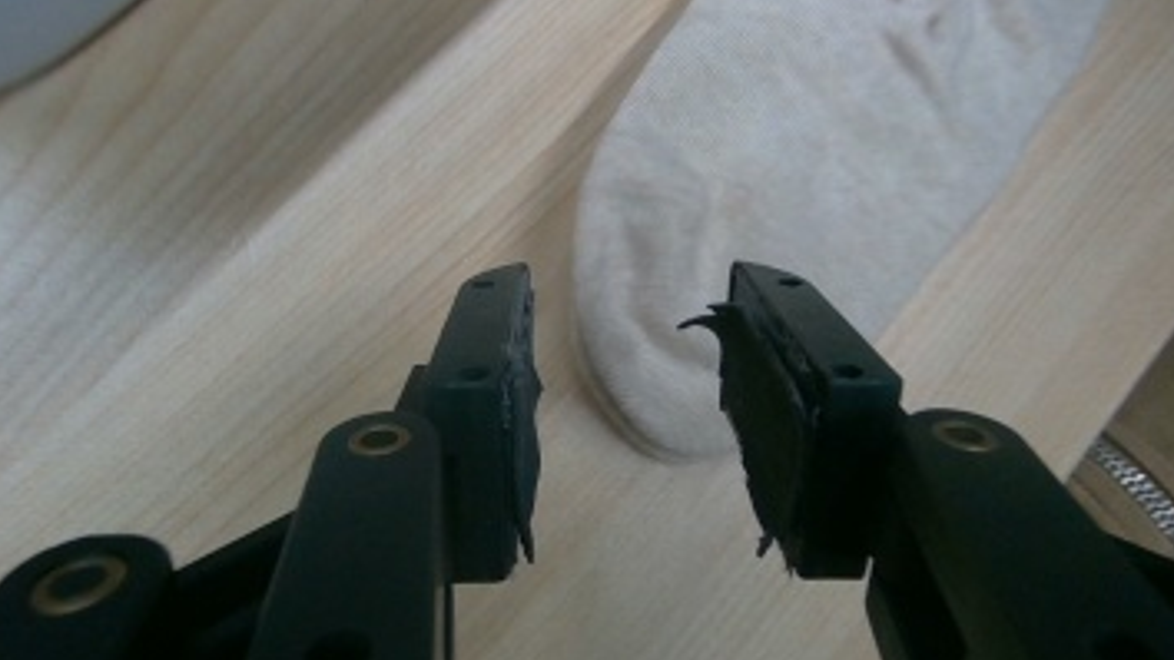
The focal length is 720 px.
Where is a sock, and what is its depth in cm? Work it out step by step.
Location: (860, 67)
Edge pixels: (663, 41), (953, 240)
Apparent span = sqrt((953 - 663)^2 + (240 - 41)^2) = 352 px
Real span: about 8.4 cm
Depth = focal length * real span / apparent span = 720 * 8.4 / 352 = 17.2 cm
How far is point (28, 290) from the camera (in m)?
0.13
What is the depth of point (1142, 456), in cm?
20.0
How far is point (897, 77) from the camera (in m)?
0.17
